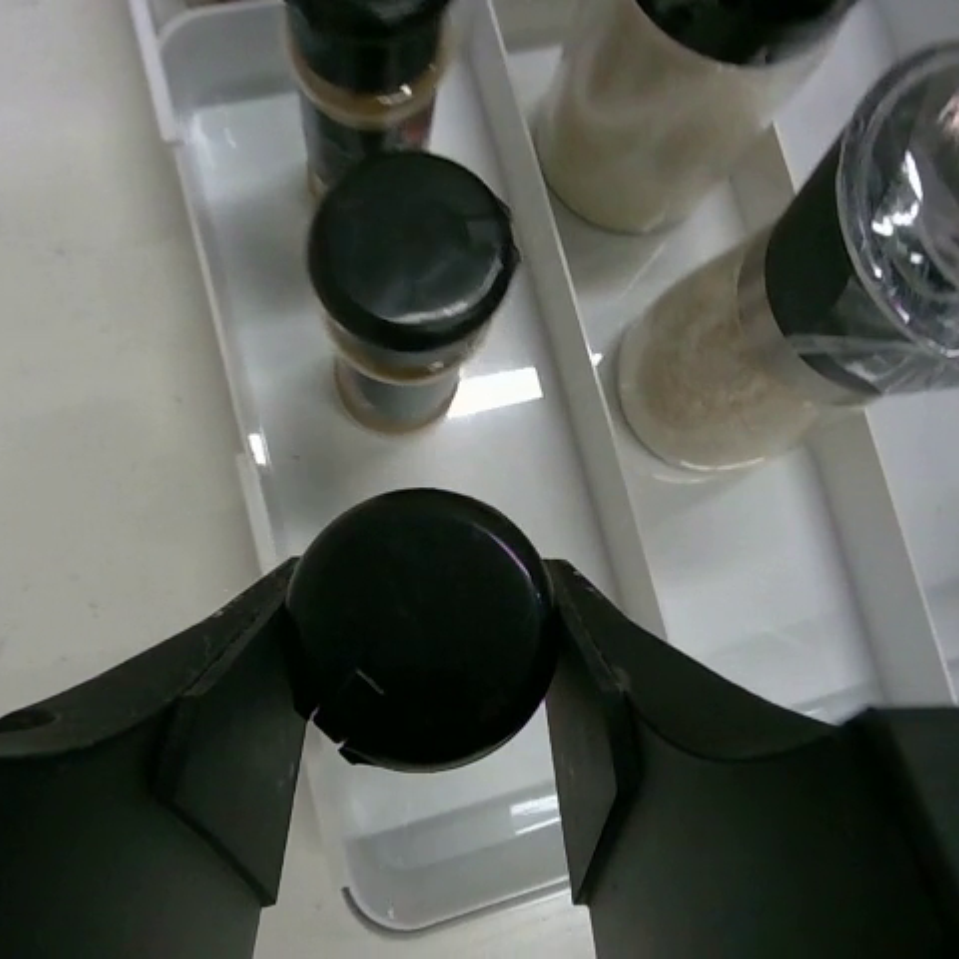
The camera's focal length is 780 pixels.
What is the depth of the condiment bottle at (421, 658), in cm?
11.5
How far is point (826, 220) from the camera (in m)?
0.139
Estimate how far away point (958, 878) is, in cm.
3.1
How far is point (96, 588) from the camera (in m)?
0.241
